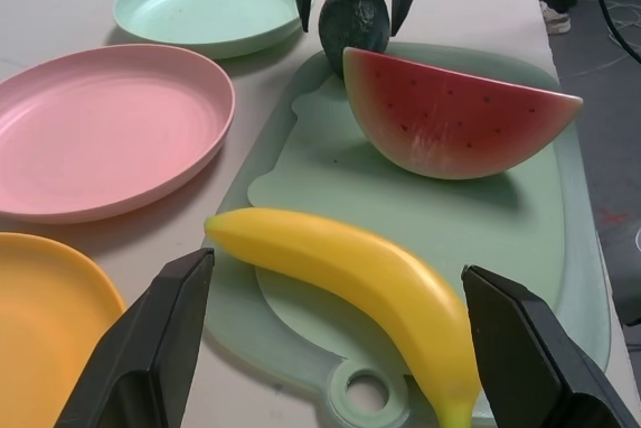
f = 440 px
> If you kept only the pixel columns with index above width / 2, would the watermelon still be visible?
yes
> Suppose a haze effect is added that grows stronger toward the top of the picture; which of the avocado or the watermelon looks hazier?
the avocado
